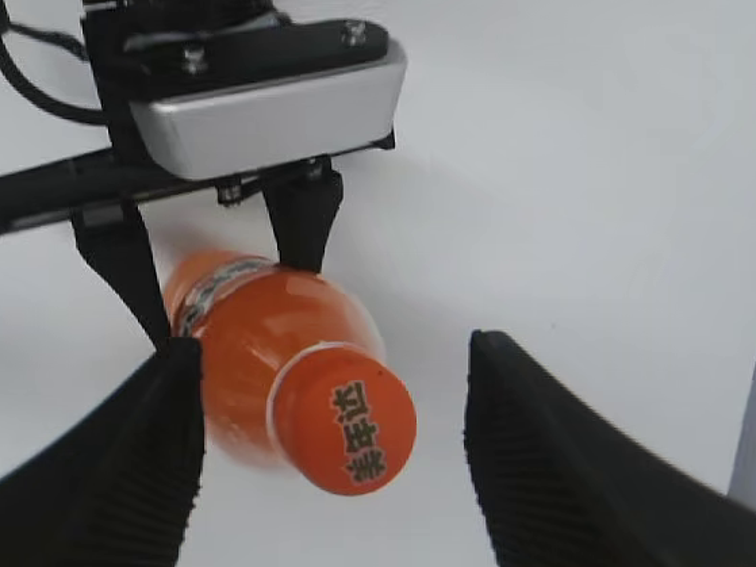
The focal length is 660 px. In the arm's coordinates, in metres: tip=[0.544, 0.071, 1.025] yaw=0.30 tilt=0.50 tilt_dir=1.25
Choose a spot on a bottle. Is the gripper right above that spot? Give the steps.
Bottle: pixel (299, 393)
Going straight down, the gripper lands at: (288, 349)
Error right in the picture ≈ 0.000 m
Error up in the picture ≈ -0.007 m
Picture right, in the arm's axes = (cos(yaw), sin(yaw)) = (cos(0.30), sin(0.30)) = (0.955, 0.296)
Picture up, in the arm's axes = (-sin(yaw), cos(yaw)) = (-0.296, 0.955)
Move = error right × picture right + error up × picture up = 0.000 × (0.955, 0.296) + (-0.007) × (-0.296, 0.955) = (0.002, -0.007) m
New position = tip + move = (0.544, 0.071) + (0.002, -0.007) = (0.546, 0.064) m
Length of the move = √(0.002² + (-0.007)²) = 0.007 m
Lined up (within 0.02 m)? 0.007 < 0.02, so yes
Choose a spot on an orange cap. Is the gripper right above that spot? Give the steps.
Orange cap: pixel (341, 414)
Going straight down, the gripper lands at: (288, 349)
Error right in the picture ≈ 0.008 m
Error up in the picture ≈ -0.012 m
Picture right, in the arm's axes = (cos(yaw), sin(yaw)) = (cos(0.30), sin(0.30)) = (0.955, 0.296)
Picture up, in the arm's axes = (-sin(yaw), cos(yaw)) = (-0.296, 0.955)
Move = error right × picture right + error up × picture up = 0.008 × (0.955, 0.296) + (-0.012) × (-0.296, 0.955) = (0.011, -0.009) m
New position = tip + move = (0.544, 0.071) + (0.011, -0.009) = (0.555, 0.062) m
Length of the move = √(0.011² + (-0.009)²) = 0.014 m
Lined up (within 0.02 m)? 0.014 < 0.02, so yes
